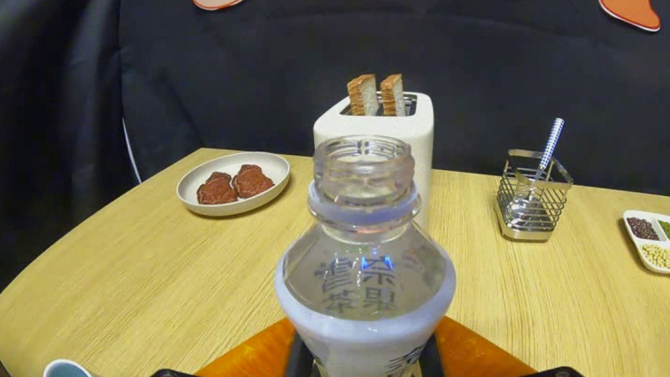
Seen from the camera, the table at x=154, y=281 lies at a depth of 0.302 metres.
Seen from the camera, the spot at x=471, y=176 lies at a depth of 0.512 metres.
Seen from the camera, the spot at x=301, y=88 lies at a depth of 0.568 metres.
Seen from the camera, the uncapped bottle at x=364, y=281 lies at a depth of 0.084 metres.
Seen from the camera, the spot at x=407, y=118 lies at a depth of 0.260 metres.
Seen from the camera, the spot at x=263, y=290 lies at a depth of 0.290 metres.
